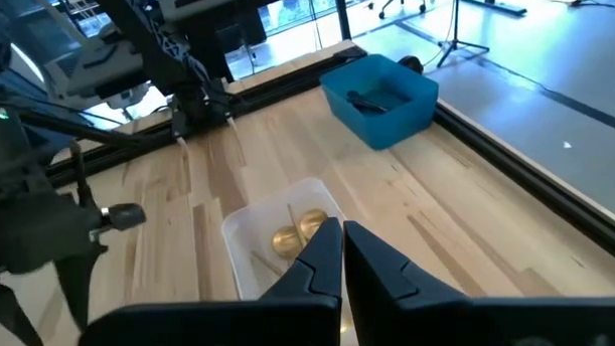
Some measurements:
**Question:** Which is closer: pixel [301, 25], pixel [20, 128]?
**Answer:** pixel [20, 128]

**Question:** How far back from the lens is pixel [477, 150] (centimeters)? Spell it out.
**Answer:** forty-five centimetres

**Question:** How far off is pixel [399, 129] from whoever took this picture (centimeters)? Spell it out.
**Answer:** forty-nine centimetres

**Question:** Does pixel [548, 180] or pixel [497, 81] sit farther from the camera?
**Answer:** pixel [497, 81]

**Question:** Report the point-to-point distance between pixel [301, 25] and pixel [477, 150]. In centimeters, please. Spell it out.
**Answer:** three hundred forty-two centimetres

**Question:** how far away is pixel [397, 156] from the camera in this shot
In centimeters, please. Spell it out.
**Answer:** forty-eight centimetres

